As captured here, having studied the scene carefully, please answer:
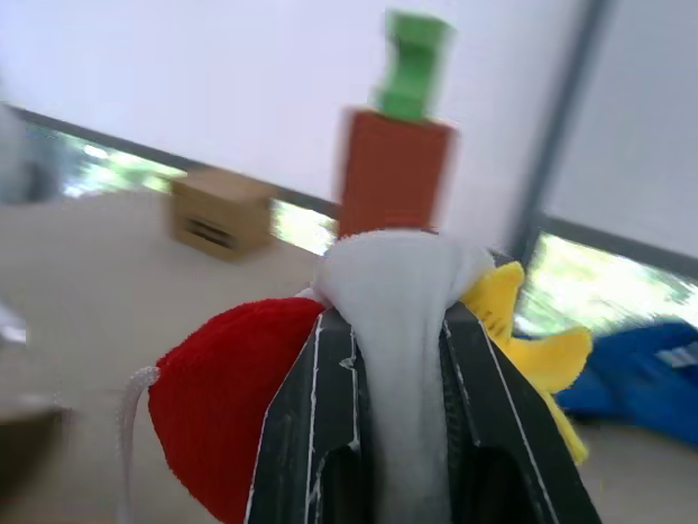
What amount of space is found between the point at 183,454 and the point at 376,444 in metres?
0.049

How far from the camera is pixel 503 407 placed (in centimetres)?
6.1

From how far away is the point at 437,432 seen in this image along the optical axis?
6.5 centimetres

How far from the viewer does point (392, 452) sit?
0.065 metres

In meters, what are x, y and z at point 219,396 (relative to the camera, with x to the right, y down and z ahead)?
(-0.026, 0.027, 0.088)

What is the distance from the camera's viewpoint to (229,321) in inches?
3.81

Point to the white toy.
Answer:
(396, 287)

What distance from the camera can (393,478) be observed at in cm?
6.3

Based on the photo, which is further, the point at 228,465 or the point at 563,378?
the point at 563,378

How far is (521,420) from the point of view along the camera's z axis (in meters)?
0.060

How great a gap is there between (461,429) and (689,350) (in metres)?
0.496

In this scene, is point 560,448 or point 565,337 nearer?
point 560,448

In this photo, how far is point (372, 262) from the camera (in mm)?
87

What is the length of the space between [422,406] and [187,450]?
5.4cm

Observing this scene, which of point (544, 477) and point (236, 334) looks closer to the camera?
point (544, 477)

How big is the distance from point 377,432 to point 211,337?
4.5cm

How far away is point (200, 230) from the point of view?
23.10 inches

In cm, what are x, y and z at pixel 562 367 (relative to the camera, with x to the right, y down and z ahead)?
(5.9, 2.9, 12.1)
